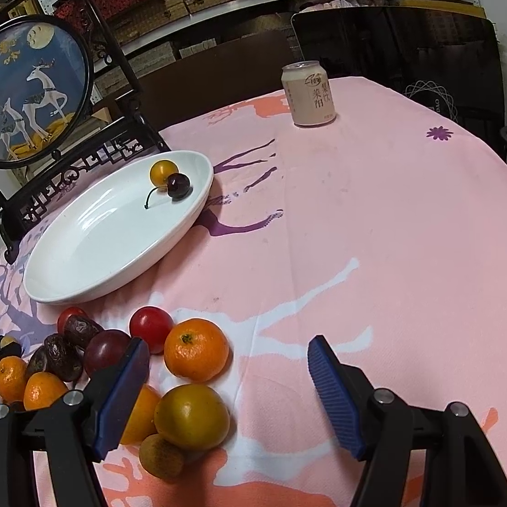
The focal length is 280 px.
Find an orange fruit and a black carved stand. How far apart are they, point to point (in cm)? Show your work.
Orange fruit: pixel (194, 348), depth ~ 14.7 cm
Black carved stand: pixel (128, 136), depth ~ 47.2 cm
Difference across the image ~ 34.5 cm
Depth difference = 47.2 - 14.7 = 32.5 cm
Distance = sqrt(difference across the image**2 + depth difference**2) = sqrt(34.5**2 + 32.5**2) = 47.4 cm
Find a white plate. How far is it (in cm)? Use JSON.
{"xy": [105, 239], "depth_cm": 31.1}
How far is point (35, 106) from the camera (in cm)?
35.9
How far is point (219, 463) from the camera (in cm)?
12.2
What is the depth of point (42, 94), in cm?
35.2
